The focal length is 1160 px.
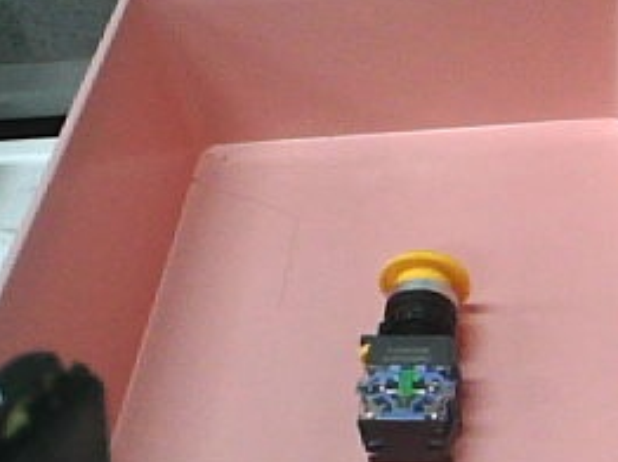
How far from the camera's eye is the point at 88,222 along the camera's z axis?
0.480 metres

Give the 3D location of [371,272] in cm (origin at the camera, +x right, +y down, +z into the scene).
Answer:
(2.8, 1.8, 52.2)

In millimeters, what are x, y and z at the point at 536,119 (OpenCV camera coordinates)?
(112, -55, 564)

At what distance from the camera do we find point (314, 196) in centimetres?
56.2

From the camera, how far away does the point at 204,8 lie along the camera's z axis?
544 mm

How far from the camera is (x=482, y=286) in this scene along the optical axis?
0.503 metres

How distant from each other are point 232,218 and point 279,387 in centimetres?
10.6

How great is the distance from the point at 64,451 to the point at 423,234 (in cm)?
42.4

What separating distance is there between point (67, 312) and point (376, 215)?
0.505 feet

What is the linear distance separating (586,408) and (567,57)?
17.2 cm

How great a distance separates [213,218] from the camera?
1.857ft

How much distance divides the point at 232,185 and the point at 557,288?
174mm

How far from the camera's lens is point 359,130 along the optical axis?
0.584m

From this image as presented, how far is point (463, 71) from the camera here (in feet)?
1.798

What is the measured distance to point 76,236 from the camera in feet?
1.544

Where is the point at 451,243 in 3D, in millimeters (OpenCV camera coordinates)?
(64, 6, 524)

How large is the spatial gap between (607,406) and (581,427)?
0.014 metres

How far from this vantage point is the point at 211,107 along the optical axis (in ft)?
1.925
